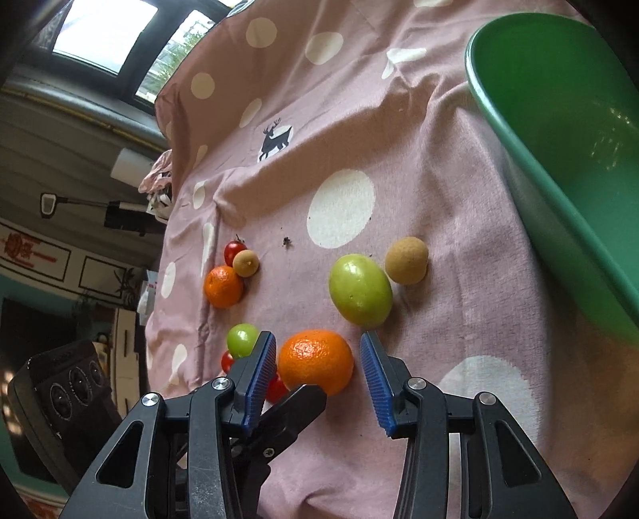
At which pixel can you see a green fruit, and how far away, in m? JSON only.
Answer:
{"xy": [360, 295], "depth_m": 0.129}

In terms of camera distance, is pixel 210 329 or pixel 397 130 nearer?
pixel 397 130

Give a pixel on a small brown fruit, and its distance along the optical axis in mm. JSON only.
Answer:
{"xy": [407, 259], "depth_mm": 126}

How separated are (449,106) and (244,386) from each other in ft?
0.606

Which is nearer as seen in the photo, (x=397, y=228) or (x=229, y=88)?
(x=397, y=228)

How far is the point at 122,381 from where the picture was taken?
1.342 meters

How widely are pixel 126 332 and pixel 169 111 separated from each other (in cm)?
185.7

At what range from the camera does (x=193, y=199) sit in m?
0.424

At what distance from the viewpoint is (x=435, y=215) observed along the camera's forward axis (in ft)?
0.432

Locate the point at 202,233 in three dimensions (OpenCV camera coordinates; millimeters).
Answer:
(-169, -59, 327)

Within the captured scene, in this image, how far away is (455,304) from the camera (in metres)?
0.108

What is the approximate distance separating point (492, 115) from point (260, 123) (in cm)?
38.2

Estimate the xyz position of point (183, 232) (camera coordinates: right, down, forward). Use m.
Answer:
(-0.245, -0.075, 0.394)

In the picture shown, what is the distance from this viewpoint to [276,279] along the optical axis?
0.222 meters

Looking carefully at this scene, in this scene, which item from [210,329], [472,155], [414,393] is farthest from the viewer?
[210,329]

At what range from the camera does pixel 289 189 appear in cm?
23.4

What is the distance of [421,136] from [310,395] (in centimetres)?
16.3

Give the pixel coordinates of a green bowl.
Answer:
(559, 159)

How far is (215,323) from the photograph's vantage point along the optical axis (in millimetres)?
245

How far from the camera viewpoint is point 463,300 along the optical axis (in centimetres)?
10.4
